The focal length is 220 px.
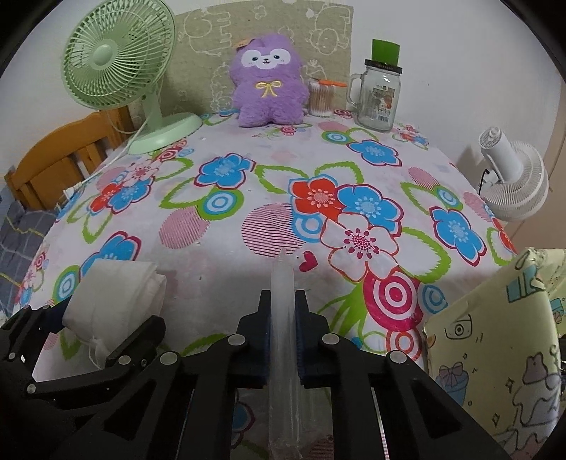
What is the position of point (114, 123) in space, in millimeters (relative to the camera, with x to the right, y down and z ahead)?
(-430, -307, 375)

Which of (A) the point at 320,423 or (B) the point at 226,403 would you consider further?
(A) the point at 320,423

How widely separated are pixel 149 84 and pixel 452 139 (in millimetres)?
784

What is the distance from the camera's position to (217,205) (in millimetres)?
214

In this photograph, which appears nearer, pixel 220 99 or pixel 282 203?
pixel 282 203

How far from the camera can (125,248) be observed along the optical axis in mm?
179

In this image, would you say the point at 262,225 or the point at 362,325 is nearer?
the point at 362,325

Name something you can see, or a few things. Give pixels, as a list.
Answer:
- crumpled clear plastic bag (282, 283)

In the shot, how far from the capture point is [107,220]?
0.208 m

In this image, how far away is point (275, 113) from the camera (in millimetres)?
334

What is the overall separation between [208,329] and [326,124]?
0.382 m

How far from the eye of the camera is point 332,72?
37.7cm

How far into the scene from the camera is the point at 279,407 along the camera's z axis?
6.8 cm

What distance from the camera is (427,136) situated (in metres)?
0.477

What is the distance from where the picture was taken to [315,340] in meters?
0.080

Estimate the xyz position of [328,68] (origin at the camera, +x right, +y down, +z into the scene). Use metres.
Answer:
(0.106, -0.396, 0.369)

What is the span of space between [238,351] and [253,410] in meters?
0.066

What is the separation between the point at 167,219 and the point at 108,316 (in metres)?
0.124
